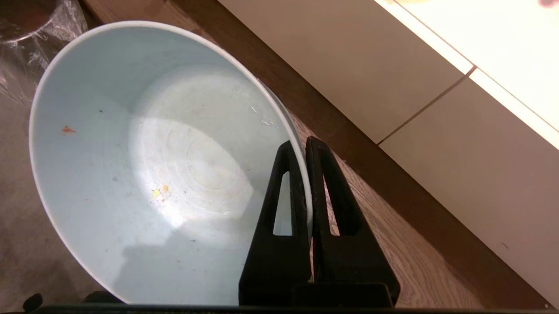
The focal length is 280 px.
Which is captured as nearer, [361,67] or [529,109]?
[529,109]

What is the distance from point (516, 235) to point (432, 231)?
0.22 meters

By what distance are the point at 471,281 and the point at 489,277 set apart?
47 millimetres

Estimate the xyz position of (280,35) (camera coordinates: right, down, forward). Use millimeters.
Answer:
(1, -267, 600)

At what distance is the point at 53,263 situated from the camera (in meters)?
0.65

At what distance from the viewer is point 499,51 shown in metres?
0.34

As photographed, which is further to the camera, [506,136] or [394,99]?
[394,99]

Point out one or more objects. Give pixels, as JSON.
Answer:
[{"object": "white dish", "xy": [144, 162]}]

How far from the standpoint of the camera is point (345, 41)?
454 millimetres

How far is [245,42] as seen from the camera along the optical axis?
80.7cm

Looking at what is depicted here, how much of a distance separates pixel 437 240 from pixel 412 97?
43.8cm

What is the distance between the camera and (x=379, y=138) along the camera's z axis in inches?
23.37

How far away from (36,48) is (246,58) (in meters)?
0.47

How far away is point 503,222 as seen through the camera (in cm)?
48.3

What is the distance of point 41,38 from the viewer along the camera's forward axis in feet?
1.48

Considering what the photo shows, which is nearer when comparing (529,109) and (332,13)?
(529,109)

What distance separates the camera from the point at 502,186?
1.390 ft

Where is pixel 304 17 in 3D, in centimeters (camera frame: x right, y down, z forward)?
(4.2, -25.2, 49.3)
